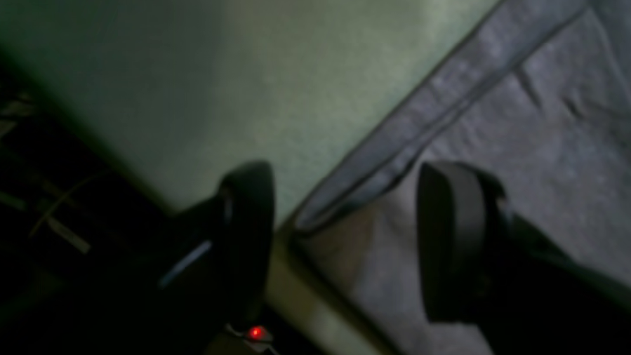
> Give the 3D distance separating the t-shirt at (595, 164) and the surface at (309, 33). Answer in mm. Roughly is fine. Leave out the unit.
141
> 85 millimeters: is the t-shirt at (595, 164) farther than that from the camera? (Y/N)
Y
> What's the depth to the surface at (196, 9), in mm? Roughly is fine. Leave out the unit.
142
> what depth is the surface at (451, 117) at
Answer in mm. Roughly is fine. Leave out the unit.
155
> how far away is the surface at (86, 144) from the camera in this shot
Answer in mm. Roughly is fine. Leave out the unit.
136
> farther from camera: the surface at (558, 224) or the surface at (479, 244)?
surface at (558, 224)
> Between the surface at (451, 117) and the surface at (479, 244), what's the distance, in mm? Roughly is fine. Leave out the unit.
89
